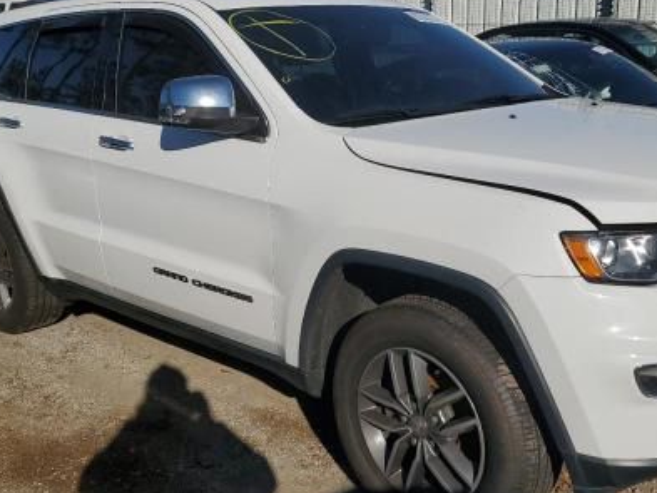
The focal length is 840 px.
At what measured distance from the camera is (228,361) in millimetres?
4439

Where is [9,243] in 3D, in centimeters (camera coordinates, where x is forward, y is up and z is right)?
(466, 2, -173)

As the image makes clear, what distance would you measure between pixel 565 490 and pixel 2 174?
3.21 meters

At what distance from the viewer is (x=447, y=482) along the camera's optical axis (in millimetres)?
2720

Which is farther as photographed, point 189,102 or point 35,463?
point 35,463

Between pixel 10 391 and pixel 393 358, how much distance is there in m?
2.37

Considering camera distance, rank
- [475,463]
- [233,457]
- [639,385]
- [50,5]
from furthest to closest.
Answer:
[50,5], [233,457], [475,463], [639,385]

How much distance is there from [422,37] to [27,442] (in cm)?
251

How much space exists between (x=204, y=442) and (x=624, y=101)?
12.8ft

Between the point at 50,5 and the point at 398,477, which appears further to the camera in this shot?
the point at 50,5

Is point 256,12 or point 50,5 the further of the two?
point 50,5

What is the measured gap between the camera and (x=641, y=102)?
580cm

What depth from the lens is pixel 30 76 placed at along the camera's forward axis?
14.6 feet

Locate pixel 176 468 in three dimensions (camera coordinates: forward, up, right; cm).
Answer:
(343, -91, -62)

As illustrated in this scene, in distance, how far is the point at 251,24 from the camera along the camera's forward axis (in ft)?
11.2

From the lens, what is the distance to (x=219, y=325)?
133 inches

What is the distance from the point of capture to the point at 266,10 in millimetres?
3546

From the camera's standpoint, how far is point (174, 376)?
432 centimetres

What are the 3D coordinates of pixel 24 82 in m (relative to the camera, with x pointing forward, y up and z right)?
(4.49, 0.85, -1.58)

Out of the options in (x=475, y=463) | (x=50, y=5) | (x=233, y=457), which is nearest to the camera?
(x=475, y=463)

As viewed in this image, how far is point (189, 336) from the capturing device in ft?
12.0

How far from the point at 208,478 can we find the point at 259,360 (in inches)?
20.7

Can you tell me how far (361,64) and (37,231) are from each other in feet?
6.50
